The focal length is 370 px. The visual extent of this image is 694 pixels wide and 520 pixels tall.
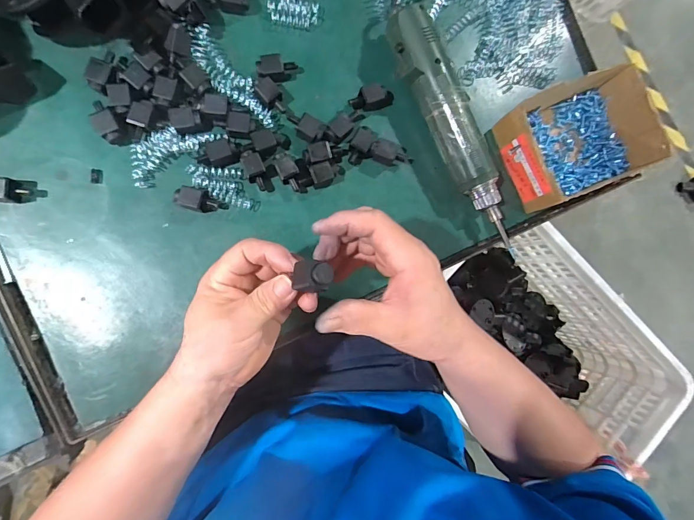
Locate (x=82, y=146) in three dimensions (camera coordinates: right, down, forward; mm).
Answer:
(-244, -105, 340)

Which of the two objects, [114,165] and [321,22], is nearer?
[114,165]

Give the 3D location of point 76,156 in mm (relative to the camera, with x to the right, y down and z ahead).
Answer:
(-249, -95, 340)

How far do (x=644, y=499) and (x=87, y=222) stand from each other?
53.0 cm

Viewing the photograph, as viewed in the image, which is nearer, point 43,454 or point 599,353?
point 43,454

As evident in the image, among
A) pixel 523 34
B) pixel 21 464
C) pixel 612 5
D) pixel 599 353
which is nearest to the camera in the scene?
pixel 21 464

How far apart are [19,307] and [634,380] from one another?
1341mm

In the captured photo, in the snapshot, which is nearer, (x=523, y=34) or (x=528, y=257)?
(x=523, y=34)

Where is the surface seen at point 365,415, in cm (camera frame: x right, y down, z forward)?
(2.0, 16.8, 39.9)

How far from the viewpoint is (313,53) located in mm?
376

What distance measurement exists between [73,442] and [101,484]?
0.093 metres

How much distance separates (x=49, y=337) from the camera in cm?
33.3

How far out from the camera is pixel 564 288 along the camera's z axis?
987 millimetres

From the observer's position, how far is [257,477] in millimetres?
327

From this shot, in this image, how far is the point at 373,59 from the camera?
38.6 cm

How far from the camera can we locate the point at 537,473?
12.47 inches

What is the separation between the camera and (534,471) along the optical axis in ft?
1.046

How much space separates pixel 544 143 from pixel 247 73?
1.034ft

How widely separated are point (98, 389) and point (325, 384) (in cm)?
23.8

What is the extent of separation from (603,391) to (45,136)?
1334 millimetres

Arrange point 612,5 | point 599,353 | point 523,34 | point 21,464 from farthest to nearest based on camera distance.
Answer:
point 599,353 > point 612,5 > point 523,34 > point 21,464

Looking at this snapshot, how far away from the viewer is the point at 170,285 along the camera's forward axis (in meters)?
0.350

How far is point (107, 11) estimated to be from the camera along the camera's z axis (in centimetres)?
29.2
